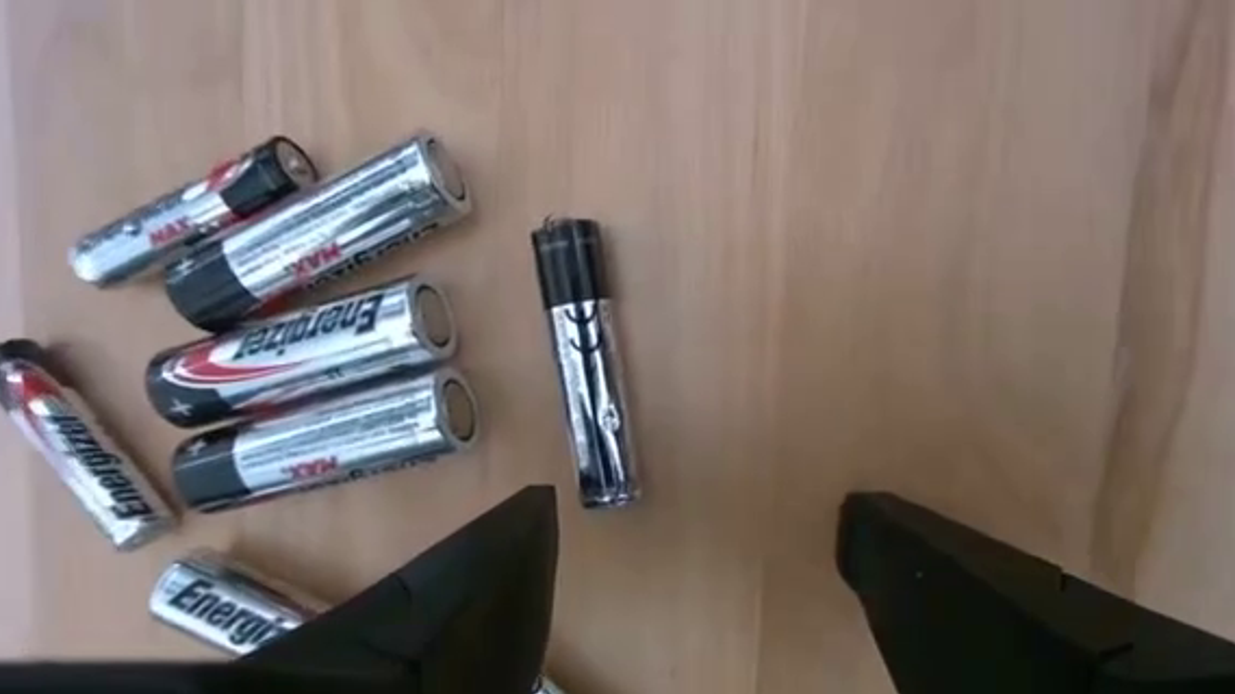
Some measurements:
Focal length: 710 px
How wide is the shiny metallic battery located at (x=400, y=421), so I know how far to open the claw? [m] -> 0.012
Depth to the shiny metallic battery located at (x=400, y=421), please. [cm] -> 10.4
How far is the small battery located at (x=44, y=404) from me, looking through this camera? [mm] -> 122
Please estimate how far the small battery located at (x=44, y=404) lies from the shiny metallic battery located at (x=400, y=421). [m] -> 0.072
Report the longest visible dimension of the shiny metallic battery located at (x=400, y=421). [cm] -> 4.9
